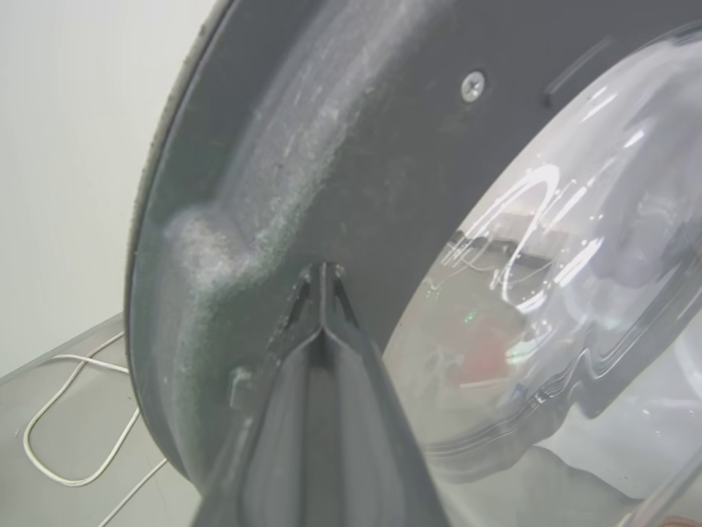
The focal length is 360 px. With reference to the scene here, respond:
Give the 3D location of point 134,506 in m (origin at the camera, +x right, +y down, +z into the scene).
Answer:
(-0.348, 0.391, 0.545)

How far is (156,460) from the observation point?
0.600 meters

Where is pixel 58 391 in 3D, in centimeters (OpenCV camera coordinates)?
(-60.9, 27.0, 69.5)

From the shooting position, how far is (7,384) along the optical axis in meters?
0.695

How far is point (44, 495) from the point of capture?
1.777 feet

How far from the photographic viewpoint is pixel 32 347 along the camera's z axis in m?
0.692

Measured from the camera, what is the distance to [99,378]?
2.373 ft

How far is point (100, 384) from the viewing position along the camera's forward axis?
2.337ft

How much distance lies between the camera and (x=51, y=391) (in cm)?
69.4

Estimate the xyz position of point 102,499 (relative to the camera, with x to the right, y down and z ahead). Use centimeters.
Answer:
(-40.6, 38.7, 54.8)

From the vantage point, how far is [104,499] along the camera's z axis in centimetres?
54.8

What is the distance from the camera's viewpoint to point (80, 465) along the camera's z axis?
0.584 meters
